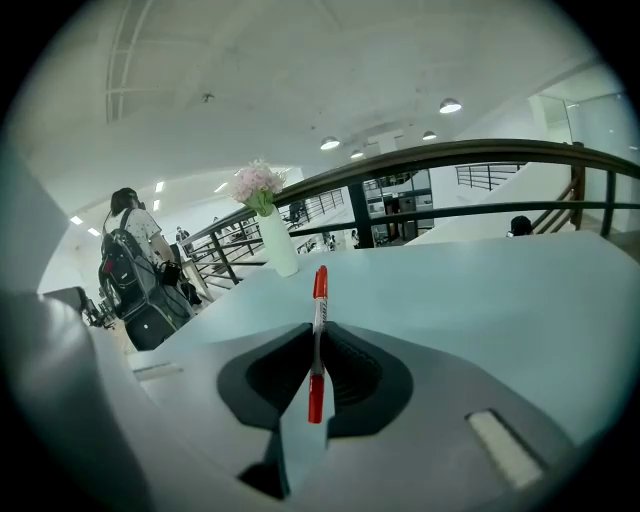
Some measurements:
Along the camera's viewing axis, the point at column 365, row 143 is 5.814 m out.
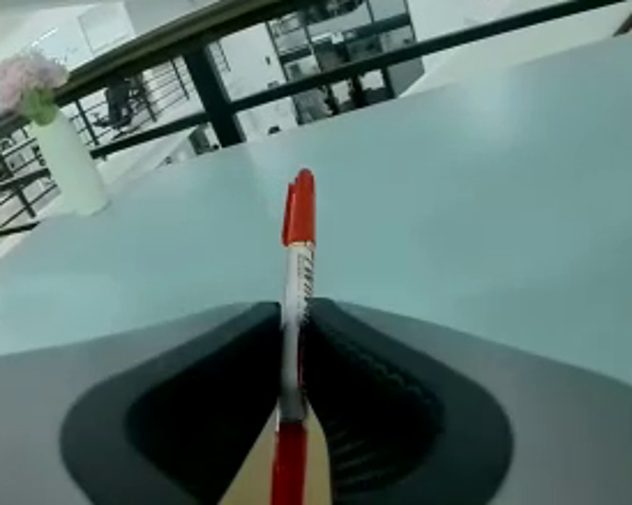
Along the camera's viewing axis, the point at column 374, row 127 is 0.518 m out.
